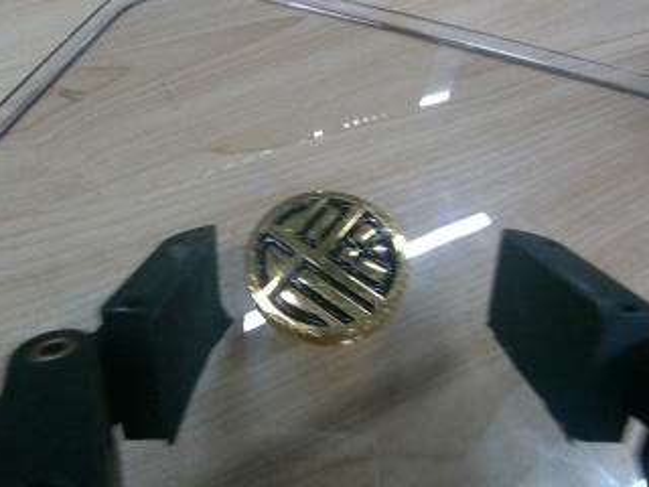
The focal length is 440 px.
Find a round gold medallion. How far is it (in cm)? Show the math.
Position in the image: (327, 254)
Edges: (251, 242), (401, 292)
Apparent span = sqrt((401 - 251)^2 + (292 - 242)^2) = 158 px
Real span: about 3.1 cm
Depth = focal length * real span / apparent span = 440 * 3.1 / 158 = 8.6 cm
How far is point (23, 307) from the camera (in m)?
0.117
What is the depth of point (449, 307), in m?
0.119
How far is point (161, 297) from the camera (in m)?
0.070
